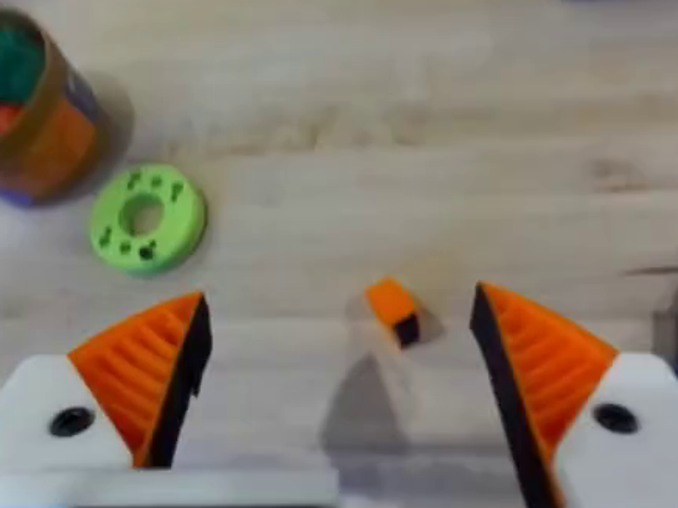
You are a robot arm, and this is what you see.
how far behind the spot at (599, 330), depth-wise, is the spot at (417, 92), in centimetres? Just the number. 7.8
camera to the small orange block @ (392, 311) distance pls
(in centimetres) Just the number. 32.0
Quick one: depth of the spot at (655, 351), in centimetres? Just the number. 37.0
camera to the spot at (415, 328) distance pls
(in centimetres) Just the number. 35.6
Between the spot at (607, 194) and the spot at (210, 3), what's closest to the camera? spot at (607, 194)
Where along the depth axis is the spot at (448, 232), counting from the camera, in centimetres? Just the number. 41.6
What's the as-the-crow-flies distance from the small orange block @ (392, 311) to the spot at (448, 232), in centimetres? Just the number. 11.8
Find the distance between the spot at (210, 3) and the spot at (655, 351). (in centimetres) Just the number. 46.1
